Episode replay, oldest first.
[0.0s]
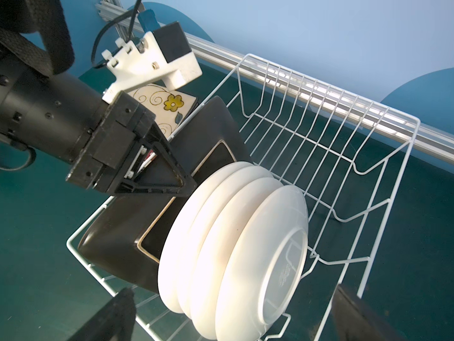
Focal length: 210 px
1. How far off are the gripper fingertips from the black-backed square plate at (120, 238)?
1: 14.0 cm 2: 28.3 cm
1
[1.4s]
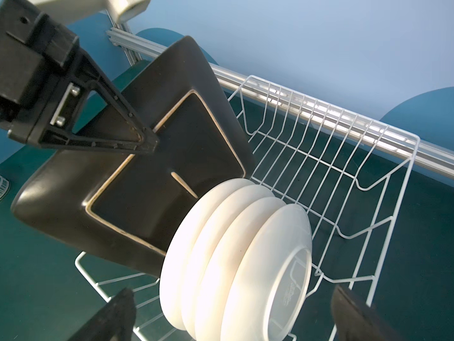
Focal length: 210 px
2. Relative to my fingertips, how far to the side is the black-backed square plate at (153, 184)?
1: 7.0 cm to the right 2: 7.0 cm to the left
2
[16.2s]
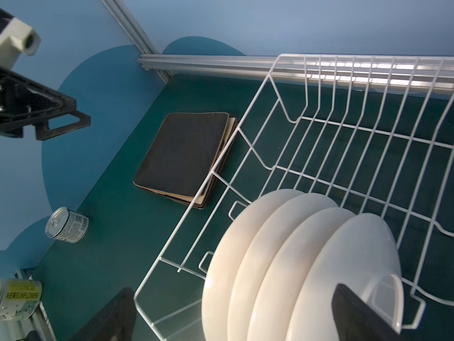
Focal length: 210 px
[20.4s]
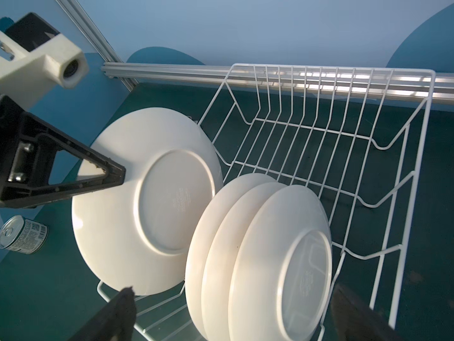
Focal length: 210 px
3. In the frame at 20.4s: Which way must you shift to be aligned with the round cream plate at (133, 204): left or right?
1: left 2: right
1
